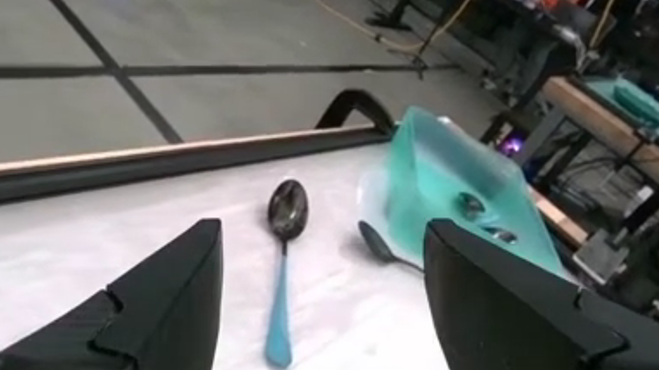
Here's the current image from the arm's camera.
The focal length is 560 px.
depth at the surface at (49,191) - 41 cm
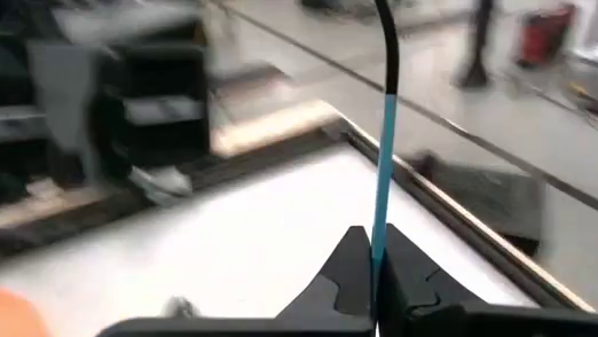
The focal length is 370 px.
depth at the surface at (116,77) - 16 cm
